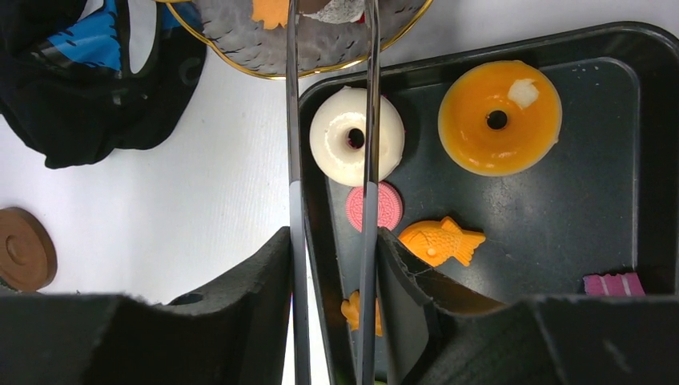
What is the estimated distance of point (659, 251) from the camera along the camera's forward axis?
211 millimetres

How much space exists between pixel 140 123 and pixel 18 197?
253 millimetres

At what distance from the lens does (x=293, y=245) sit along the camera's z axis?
0.405 ft

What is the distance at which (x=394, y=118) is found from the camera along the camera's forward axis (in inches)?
9.10

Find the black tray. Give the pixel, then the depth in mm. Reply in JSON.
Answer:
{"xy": [608, 200], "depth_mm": 225}

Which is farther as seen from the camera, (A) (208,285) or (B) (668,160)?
(B) (668,160)

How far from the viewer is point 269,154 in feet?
0.98

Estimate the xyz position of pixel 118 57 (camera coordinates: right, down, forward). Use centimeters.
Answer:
(-15.7, -9.8, 24.6)

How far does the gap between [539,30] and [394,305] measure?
218 millimetres

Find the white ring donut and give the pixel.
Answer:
[355, 147]

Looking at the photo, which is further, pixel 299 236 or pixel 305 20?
pixel 305 20

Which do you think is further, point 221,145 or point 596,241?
point 221,145

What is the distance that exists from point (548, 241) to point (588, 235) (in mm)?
25

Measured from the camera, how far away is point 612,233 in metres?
0.23

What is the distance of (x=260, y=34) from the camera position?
26.5cm

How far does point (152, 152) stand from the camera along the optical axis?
338 mm

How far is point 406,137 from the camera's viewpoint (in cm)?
25.7

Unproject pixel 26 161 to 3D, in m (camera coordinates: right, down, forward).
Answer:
(-0.362, -0.037, 0.399)

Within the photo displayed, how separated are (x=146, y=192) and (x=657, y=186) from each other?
413mm
